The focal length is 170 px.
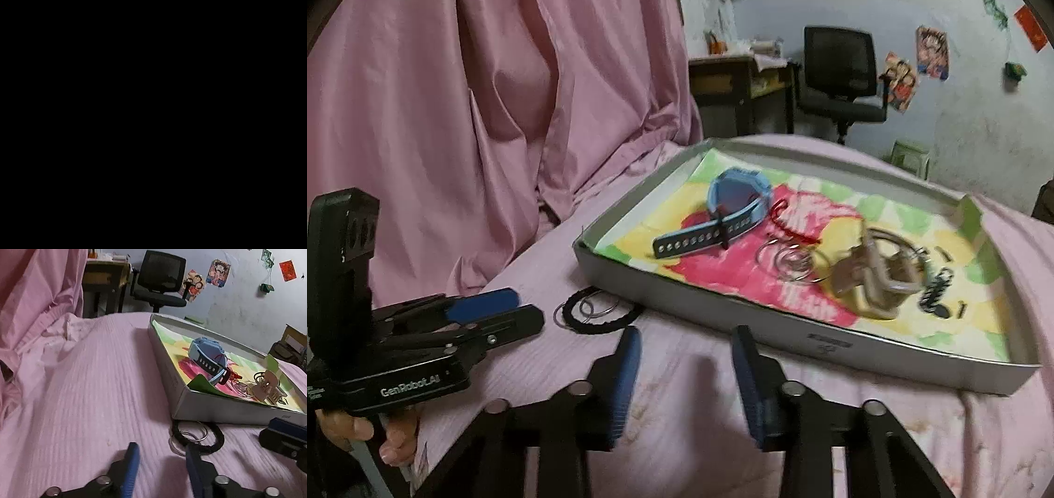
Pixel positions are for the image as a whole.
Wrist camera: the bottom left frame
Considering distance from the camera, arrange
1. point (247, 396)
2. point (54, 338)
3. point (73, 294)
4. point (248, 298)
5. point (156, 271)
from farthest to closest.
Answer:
1. point (248, 298)
2. point (156, 271)
3. point (73, 294)
4. point (54, 338)
5. point (247, 396)

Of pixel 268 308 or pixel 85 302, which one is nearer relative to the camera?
pixel 85 302

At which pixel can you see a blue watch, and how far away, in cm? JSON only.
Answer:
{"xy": [205, 356], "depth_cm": 22.2}

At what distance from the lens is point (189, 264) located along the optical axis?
5.599 ft

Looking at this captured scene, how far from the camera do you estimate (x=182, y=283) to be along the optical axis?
1.67 metres

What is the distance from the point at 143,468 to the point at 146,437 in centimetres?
2.8

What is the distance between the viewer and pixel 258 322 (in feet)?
6.99

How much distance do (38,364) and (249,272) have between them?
95.89 inches

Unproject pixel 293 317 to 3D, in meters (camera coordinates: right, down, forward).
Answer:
(2.255, -1.067, 2.059)

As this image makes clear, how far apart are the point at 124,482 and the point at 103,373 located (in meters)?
0.13

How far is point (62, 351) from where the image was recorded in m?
0.40

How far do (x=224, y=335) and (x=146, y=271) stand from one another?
4.476 ft

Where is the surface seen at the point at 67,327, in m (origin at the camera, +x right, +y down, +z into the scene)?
(-0.302, -0.172, 0.542)

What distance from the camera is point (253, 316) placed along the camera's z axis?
2076mm

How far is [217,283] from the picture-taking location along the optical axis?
1837 mm

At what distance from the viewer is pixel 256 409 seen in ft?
0.50

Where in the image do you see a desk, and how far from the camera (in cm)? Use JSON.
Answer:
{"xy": [105, 279], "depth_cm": 78.2}

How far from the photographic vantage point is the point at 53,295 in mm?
559

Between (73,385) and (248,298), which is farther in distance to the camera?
(248,298)

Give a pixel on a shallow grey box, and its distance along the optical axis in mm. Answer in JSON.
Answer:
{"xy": [235, 409], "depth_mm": 147}
